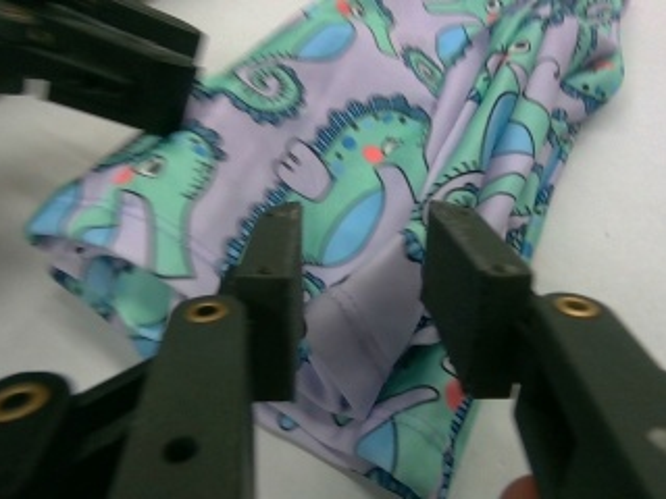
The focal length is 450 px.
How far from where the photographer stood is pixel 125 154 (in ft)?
0.526

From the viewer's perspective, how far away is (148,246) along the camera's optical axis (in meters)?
0.142

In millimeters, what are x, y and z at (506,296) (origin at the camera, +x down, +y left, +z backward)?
(8, -28, -74)

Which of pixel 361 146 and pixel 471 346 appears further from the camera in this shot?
pixel 361 146

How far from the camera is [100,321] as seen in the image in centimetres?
16.0

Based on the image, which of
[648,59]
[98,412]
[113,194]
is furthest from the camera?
[648,59]

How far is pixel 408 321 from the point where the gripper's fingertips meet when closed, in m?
0.020

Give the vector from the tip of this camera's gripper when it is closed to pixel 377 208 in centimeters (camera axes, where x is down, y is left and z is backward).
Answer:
(-2.1, -0.7, -4.7)

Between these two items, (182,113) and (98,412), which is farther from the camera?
(182,113)

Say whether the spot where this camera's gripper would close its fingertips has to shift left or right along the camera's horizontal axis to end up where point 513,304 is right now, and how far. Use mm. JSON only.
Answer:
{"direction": "right", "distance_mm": 21}

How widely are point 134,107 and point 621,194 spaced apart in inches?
7.03

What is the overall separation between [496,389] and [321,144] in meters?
0.122

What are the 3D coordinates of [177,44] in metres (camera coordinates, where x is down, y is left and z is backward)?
(-0.077, 0.058, -0.169)

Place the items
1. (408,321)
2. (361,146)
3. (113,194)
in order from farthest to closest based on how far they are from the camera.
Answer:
1. (361,146)
2. (113,194)
3. (408,321)

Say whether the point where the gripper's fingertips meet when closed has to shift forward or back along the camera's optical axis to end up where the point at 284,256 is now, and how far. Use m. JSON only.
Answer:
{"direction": "back", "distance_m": 0.029}

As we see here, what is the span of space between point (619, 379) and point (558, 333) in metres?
0.010

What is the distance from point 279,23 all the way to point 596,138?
0.632 ft

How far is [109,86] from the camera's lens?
0.499 feet

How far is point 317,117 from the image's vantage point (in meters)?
0.181

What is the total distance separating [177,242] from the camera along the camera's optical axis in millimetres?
144

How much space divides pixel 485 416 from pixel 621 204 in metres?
0.097

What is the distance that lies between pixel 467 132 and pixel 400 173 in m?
0.027

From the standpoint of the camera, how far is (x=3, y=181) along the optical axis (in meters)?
0.218

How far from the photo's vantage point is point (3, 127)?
0.246m

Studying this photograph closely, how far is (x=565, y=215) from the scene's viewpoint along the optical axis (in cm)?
16.5

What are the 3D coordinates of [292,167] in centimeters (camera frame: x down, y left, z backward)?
(-3.1, 1.5, -17.2)
